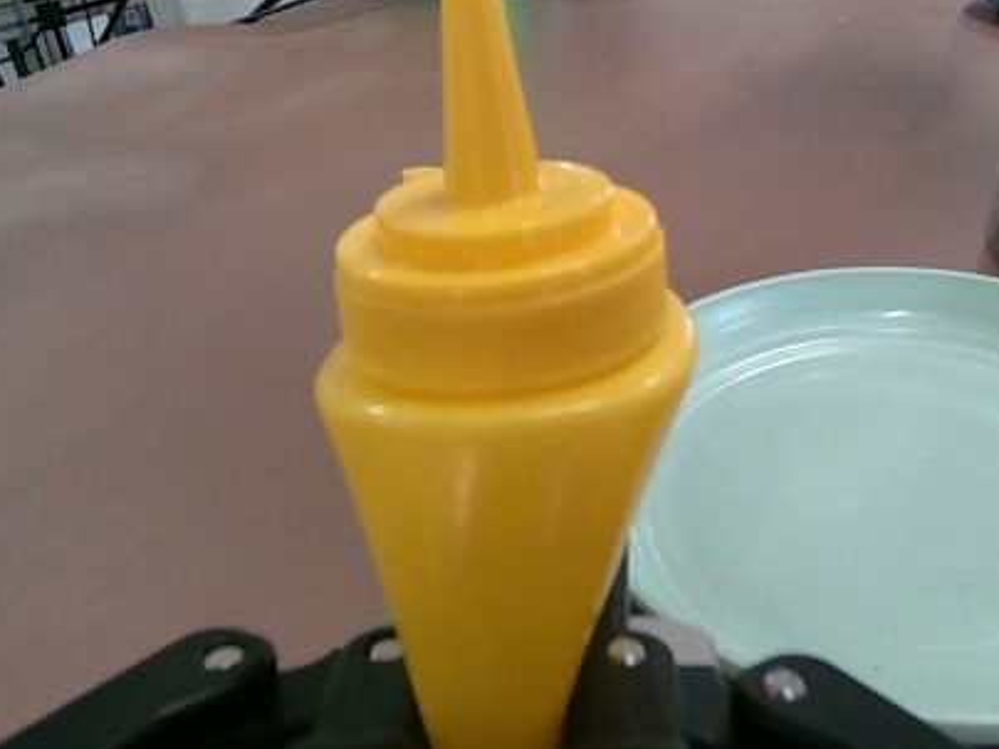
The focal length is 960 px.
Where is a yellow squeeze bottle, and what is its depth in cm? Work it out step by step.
Location: (503, 379)
Opposite edges: (338, 344), (659, 442)
Size in pixels = √((659 - 338)² + (442 - 344)²) = 336 px
Real size ≈ 3.5 cm
Depth = focal length × real size / size in pixels = 960 × 3.5 / 336 = 10.0 cm
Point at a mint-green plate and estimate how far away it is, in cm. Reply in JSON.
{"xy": [958, 488], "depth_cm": 28.4}
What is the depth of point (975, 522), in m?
0.271
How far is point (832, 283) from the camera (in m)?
0.364
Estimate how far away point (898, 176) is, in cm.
51.4
